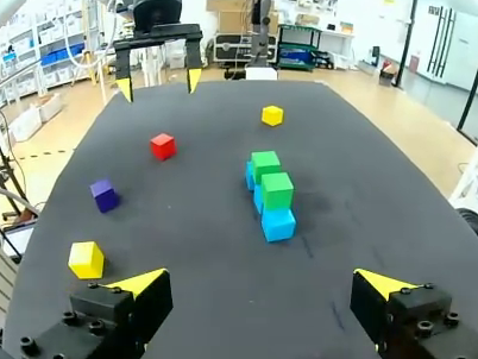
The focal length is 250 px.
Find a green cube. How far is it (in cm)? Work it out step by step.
Location: (277, 184)
Edge pixels: (277, 172), (277, 208)
Size in pixels = 208 - 172 = 36 px
Physical size ≈ 4.0 cm
Distance from the camera = focal length · physical size / size in pixels = 250 · 4.0 / 36 = 27.8 cm
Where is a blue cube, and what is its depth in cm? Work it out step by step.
Location: (280, 224)
Edge pixels: (278, 209), (278, 240)
Size in pixels = 240 - 209 = 31 px
Physical size ≈ 3.6 cm
Distance from the camera = focal length · physical size / size in pixels = 250 · 3.6 / 31 = 29.0 cm
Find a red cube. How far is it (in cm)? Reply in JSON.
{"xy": [163, 143], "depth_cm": 37.5}
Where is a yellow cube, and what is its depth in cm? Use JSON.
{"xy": [87, 258], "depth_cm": 20.0}
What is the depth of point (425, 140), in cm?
232.8
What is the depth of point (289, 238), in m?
0.29
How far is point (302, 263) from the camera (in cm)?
26.7
